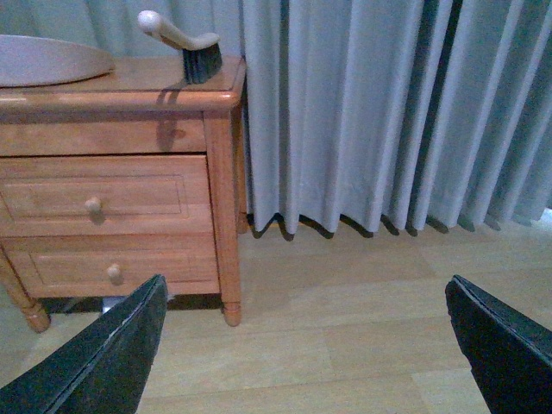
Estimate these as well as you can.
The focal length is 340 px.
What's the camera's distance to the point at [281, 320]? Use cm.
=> 79.7 centimeters.
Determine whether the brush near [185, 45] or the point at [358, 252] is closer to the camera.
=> The brush near [185, 45].
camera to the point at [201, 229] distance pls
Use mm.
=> 601 millimeters.
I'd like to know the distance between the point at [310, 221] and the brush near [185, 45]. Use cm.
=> 74.1 centimeters.
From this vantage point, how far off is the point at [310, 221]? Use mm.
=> 1146 millimeters.
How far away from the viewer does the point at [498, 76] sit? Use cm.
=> 77.9 centimeters.
